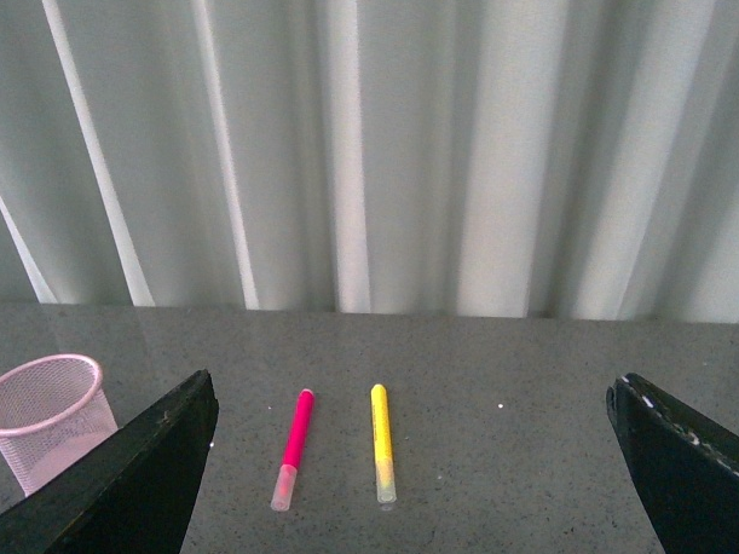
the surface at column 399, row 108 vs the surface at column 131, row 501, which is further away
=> surface at column 399, row 108
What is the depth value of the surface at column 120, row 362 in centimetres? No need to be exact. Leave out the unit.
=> 57
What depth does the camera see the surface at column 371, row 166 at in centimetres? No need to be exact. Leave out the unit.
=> 53
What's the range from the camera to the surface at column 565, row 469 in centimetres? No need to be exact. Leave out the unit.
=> 42
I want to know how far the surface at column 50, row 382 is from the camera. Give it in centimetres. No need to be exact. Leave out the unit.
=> 41
